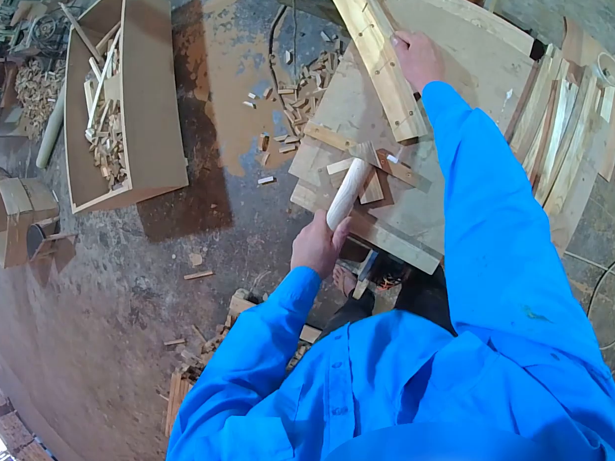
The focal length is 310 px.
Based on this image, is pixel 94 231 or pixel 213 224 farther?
pixel 94 231

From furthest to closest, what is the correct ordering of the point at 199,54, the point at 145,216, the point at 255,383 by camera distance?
the point at 145,216, the point at 199,54, the point at 255,383

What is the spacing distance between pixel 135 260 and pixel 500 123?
2066 millimetres

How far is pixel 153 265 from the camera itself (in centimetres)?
176.9

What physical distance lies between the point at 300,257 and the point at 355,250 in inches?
15.50

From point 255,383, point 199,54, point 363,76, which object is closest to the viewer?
point 255,383

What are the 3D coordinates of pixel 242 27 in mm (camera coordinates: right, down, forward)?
(-367, -1164, 1435)

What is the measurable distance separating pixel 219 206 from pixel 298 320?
48.08 inches

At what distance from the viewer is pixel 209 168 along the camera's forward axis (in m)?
1.572

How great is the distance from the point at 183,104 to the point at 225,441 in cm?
174.7

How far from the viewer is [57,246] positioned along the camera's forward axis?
6.722 feet

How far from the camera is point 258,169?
1487 mm

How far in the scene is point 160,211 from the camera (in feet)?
5.550

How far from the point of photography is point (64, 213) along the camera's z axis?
6.564ft

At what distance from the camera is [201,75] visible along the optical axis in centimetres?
151.3

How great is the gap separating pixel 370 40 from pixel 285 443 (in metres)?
0.651

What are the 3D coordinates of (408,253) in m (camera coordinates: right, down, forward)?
(0.204, 0.045, 0.595)

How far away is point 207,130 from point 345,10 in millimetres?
1192

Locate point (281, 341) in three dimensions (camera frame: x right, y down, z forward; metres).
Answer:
(-0.040, 0.169, 0.443)

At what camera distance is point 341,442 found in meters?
0.216

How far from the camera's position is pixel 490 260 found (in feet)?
0.854

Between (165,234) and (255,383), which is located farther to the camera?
(165,234)

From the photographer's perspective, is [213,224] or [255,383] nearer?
[255,383]
